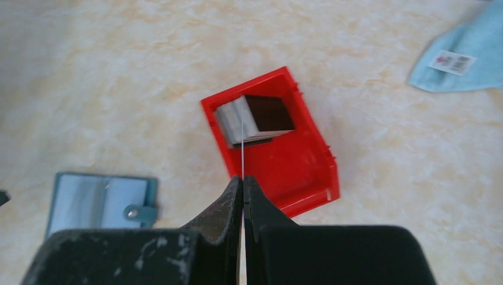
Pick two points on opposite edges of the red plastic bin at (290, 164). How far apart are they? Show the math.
Physical size ≈ 11.6 cm
Edges: (226, 166), (317, 129)
Apparent size = sqrt((317 - 226)^2 + (166 - 129)^2) = 98 px
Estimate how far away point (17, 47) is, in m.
0.445
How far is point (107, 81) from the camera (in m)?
0.422
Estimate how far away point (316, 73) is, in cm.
40.5
